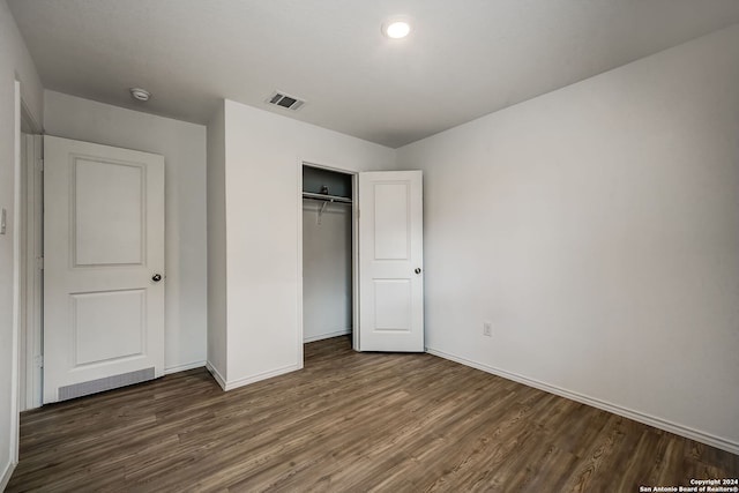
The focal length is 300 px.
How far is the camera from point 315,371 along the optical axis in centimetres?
289

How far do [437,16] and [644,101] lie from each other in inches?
60.5

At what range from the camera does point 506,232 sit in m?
2.74

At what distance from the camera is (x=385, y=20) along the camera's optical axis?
1.68 meters

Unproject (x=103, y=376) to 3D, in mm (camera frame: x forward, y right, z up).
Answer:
(2463, -2163, -1061)

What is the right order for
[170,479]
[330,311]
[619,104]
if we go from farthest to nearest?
[330,311]
[619,104]
[170,479]

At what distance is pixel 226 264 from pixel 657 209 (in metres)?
3.14

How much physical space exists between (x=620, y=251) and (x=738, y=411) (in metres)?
1.04

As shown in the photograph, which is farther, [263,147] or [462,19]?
[263,147]

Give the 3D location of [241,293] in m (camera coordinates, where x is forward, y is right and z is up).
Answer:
(2.61, -1.10, -0.41)

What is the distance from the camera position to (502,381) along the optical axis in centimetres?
266

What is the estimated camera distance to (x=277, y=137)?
9.27 ft

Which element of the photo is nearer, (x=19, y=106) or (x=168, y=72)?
(x=19, y=106)

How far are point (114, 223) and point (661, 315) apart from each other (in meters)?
4.11

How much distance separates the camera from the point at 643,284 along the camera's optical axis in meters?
2.02

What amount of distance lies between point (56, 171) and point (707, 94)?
14.6 ft

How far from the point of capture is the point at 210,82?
2287 millimetres

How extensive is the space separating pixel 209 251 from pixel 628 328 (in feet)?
11.5

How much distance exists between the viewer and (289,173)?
2.88 m

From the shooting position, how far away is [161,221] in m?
2.72

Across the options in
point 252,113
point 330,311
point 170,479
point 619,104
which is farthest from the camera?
point 330,311

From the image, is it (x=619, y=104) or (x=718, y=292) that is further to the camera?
(x=619, y=104)

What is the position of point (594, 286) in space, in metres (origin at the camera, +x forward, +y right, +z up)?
(2.23, 1.65, -0.30)
